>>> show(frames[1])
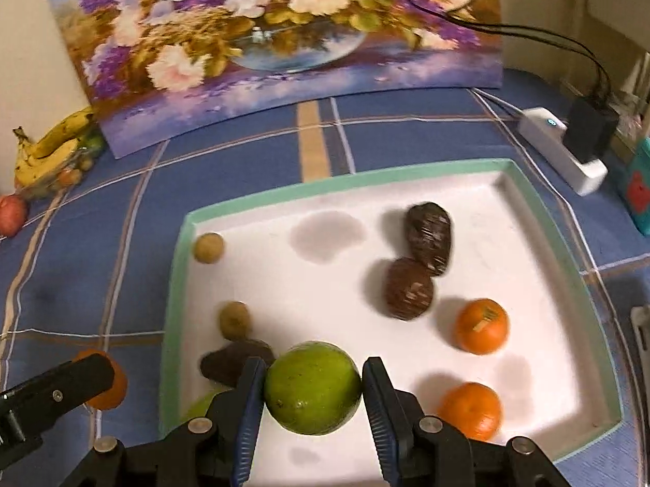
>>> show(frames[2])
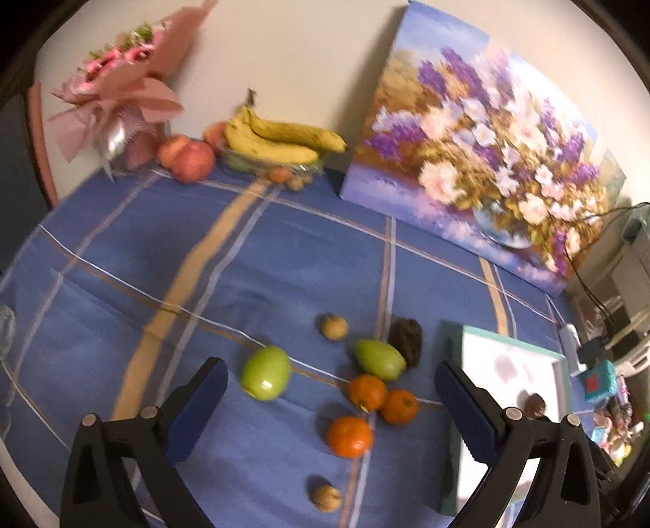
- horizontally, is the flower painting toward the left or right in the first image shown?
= left
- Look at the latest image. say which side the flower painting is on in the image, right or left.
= right
